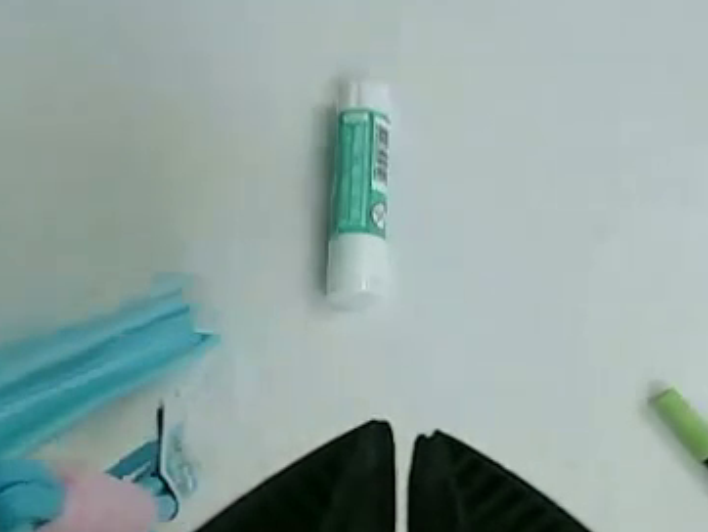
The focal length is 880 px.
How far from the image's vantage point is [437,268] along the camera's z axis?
0.318 metres

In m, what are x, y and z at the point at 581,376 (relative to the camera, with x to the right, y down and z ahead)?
(0.079, 0.038, 0.299)

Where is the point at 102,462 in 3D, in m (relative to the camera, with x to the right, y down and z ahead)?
(-0.084, 0.066, 0.304)

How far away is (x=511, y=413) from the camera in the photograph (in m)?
0.296

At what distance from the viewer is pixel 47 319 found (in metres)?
0.323

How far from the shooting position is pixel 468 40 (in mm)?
350

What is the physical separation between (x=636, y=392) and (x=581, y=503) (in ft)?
0.143

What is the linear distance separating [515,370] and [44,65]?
0.700ft

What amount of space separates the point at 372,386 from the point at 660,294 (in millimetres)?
108

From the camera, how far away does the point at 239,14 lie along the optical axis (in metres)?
0.361

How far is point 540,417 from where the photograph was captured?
29.5 cm

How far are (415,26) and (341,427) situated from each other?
16.1 centimetres

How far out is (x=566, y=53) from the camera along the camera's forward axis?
345 mm

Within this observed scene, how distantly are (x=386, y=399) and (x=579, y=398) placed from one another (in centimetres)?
6.7

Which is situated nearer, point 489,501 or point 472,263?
point 489,501

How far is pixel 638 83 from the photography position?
13.31 inches

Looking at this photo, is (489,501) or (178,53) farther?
(178,53)

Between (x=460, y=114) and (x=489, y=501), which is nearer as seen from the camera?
(x=489, y=501)

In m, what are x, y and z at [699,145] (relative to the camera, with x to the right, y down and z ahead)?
(0.130, -0.046, 0.326)

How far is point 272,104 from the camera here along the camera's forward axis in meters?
0.346
